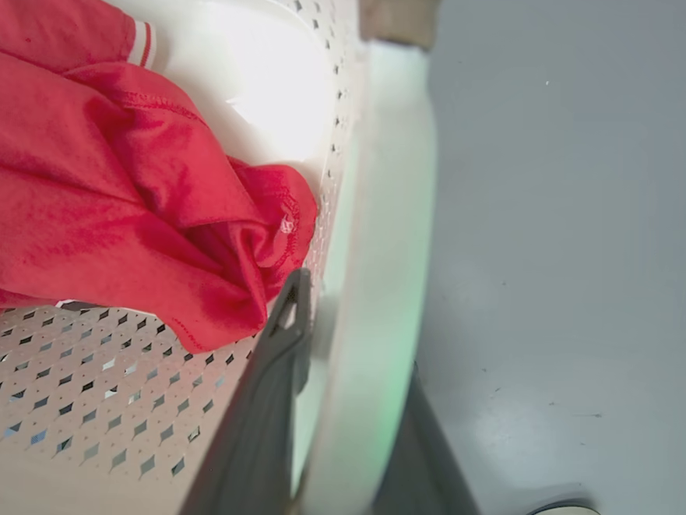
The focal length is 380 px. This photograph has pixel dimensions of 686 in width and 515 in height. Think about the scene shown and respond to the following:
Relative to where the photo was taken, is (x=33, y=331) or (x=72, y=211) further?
(x=33, y=331)

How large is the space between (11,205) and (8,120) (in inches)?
1.46

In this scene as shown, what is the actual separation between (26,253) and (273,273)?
0.376ft

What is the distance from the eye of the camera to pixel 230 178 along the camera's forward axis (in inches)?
7.77

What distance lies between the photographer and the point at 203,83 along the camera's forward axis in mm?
214

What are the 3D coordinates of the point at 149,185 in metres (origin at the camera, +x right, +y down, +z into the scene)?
(-0.099, -0.037, 0.192)

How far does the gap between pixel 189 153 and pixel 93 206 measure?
0.052 metres

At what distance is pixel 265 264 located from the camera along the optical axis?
0.214 meters

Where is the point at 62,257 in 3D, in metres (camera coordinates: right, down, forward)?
(-0.127, 0.000, 0.166)

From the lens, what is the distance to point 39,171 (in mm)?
165

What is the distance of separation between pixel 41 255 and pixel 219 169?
0.090 metres

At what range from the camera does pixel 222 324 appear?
0.664 feet

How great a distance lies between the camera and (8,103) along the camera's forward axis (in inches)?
6.15

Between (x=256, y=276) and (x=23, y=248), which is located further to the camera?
(x=256, y=276)

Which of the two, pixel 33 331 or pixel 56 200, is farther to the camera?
pixel 33 331

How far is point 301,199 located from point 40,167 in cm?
12.3

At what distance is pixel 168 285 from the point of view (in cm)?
18.6

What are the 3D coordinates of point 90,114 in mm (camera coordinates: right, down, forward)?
(-118, -67, 173)

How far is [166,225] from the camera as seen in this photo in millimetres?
190

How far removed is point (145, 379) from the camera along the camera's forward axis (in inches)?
8.39

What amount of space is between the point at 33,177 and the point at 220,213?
8.3cm
